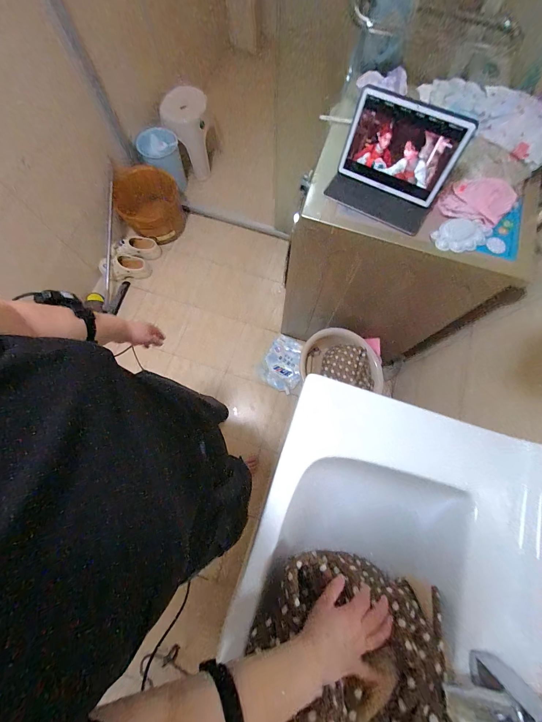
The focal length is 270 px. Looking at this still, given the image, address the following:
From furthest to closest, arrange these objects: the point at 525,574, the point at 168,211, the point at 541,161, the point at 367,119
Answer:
the point at 168,211 → the point at 541,161 → the point at 367,119 → the point at 525,574

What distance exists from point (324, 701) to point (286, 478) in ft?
0.967

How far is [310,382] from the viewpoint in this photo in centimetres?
60.7

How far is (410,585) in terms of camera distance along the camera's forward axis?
0.582 metres

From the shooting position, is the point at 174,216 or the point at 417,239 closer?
the point at 417,239

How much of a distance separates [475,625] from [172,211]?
2069 millimetres

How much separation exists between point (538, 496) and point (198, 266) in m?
1.737

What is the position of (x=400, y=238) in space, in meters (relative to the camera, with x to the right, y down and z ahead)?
(0.332, -0.314, 0.701)

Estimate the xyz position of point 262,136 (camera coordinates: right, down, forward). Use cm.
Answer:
(-4.4, -120.9, 147.7)

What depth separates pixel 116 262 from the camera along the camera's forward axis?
1618mm

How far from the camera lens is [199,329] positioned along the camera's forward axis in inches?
63.21

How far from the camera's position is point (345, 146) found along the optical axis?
0.704m

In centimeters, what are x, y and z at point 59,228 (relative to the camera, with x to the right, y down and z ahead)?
(-111.8, -70.2, 145.0)

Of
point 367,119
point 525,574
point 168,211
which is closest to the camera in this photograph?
point 525,574

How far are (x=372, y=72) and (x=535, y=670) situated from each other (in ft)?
4.839

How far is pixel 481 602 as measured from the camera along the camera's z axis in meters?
0.509

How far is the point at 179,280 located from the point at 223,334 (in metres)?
0.453

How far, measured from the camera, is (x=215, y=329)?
159.7 centimetres

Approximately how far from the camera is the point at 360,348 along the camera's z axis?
3.427 feet

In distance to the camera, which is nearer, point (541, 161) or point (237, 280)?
point (541, 161)

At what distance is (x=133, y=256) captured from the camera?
1.629 meters

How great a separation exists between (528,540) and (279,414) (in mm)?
1017

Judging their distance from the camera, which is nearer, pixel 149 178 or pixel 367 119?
pixel 367 119
